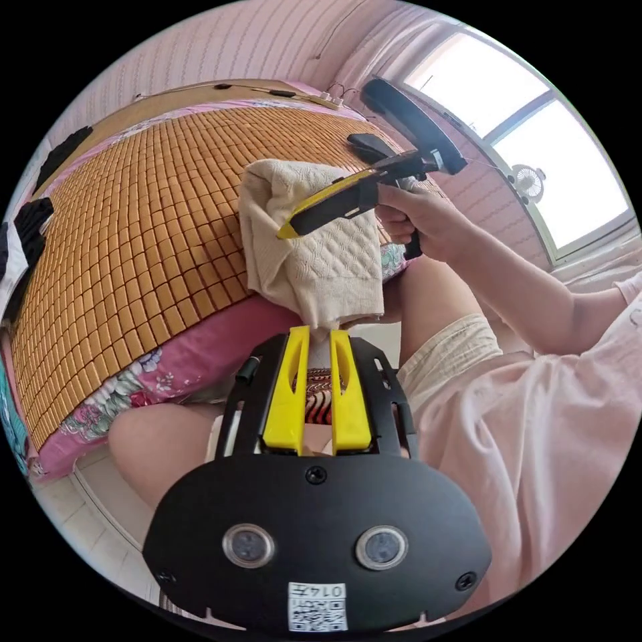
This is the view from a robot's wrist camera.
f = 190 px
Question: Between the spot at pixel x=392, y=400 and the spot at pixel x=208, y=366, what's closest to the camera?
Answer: The spot at pixel x=392, y=400

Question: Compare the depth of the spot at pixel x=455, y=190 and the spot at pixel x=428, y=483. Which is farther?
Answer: The spot at pixel x=455, y=190

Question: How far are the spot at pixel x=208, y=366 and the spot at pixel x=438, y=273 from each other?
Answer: 479 mm

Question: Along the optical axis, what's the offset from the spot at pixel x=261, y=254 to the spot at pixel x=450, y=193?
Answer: 814 mm

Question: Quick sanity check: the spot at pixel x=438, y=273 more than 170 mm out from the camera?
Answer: Yes

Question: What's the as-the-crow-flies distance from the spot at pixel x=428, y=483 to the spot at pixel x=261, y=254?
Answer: 283 mm

